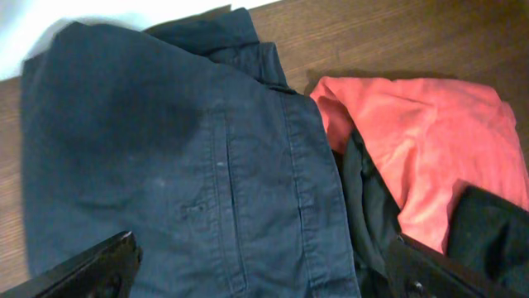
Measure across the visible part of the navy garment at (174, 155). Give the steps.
Physical size ~ 23.7 cm
Edge pixels: (23, 157), (330, 153)
Size in pixels = sqrt((330 - 23)**2 + (157 - 153)**2) = 307 px
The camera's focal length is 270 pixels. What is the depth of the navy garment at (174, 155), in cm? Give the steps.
Depth = focal length * physical size / size in pixels = 270 * 23.7 / 307 = 20.8 cm
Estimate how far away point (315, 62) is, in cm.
28.6
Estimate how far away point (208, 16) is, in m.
0.262
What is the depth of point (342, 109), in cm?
26.6
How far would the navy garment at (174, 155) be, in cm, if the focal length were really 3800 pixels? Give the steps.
Depth = focal length * physical size / size in pixels = 3800 * 23.7 / 307 = 293.4 cm
